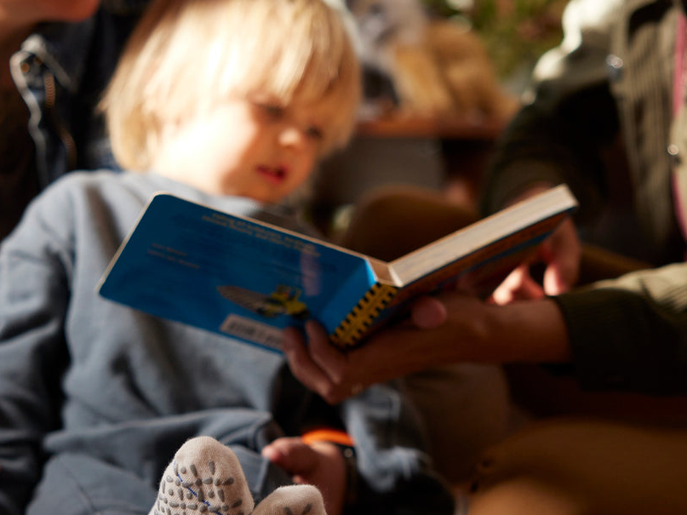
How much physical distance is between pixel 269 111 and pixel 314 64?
0.25ft

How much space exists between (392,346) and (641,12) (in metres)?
0.59

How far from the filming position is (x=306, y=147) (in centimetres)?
106

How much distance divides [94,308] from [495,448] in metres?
0.43

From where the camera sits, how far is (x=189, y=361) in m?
0.94

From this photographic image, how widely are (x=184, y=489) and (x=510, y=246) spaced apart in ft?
1.20

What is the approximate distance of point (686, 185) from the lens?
112 cm

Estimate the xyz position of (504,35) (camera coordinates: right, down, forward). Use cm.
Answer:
(47, -65, 292)

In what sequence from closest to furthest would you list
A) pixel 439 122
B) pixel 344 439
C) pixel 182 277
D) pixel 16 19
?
pixel 182 277
pixel 344 439
pixel 16 19
pixel 439 122

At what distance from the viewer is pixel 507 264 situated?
3.08ft

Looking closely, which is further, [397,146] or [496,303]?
[397,146]

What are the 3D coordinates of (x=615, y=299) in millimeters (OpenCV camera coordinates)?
(248, 38, 909)

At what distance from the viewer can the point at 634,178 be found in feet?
4.14

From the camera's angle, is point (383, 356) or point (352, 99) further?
point (352, 99)

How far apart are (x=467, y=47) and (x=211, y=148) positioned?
1693 millimetres

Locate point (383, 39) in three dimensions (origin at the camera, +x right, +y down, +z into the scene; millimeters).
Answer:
(102, -565, 2573)

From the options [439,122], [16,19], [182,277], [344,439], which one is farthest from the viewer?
[439,122]

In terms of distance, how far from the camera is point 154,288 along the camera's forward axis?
811 millimetres

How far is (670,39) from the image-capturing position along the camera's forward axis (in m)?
1.15

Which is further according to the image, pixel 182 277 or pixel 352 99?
pixel 352 99

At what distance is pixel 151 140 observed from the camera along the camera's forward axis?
1.09 m

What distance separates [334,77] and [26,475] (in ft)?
1.73

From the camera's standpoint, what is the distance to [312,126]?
1070mm
